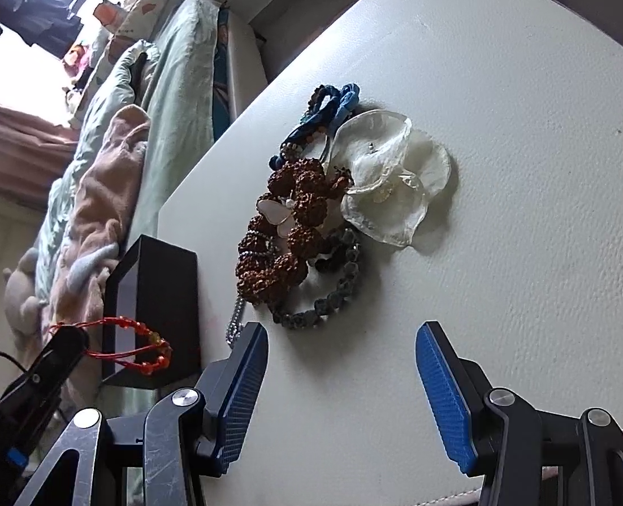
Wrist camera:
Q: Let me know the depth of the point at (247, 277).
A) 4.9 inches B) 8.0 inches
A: B) 8.0 inches
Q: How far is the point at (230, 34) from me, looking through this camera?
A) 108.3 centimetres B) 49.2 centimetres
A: A) 108.3 centimetres
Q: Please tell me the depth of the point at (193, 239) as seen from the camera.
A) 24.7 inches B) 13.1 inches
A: B) 13.1 inches
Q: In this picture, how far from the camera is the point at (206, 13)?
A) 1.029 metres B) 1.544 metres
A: A) 1.029 metres
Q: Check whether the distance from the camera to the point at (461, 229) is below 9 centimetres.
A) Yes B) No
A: B) No
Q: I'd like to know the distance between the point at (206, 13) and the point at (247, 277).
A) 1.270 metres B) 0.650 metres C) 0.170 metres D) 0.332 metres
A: A) 1.270 metres
